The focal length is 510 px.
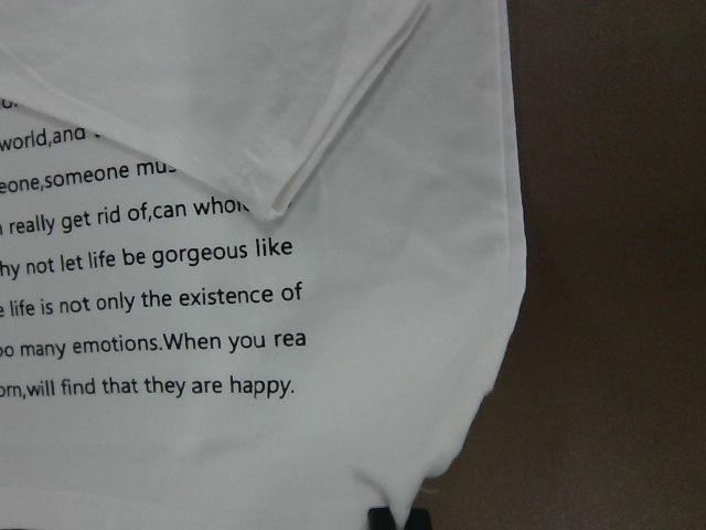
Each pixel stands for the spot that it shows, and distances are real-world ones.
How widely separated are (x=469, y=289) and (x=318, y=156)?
0.305 ft

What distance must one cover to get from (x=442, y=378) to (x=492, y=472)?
5.5 centimetres

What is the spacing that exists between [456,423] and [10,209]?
9.99 inches

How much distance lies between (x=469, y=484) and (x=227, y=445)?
11.9cm

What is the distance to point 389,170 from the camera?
234 mm

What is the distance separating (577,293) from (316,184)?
12.7 centimetres

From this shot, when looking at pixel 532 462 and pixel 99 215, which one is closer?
pixel 532 462

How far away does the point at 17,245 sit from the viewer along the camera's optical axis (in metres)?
0.27

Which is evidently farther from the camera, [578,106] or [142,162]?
[142,162]

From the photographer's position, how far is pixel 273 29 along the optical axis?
24.0cm

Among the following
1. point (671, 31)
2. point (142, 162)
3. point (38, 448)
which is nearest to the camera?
point (671, 31)

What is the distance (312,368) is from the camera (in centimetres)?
24.6

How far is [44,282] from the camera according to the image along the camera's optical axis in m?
0.27

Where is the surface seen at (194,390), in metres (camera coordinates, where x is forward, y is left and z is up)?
(0.258, 0.081, -0.064)

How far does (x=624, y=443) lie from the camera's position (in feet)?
0.73

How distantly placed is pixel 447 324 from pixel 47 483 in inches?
9.23

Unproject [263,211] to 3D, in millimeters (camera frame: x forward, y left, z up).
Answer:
(241, 43, 25)

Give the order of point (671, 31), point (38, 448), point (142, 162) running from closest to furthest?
point (671, 31) < point (142, 162) < point (38, 448)

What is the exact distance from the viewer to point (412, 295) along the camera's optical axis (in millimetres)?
235

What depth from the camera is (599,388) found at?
0.22 m

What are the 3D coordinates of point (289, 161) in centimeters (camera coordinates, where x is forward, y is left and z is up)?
(24.0, 3.0, 4.8)

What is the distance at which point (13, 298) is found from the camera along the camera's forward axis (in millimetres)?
276

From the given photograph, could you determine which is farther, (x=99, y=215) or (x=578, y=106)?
(x=99, y=215)
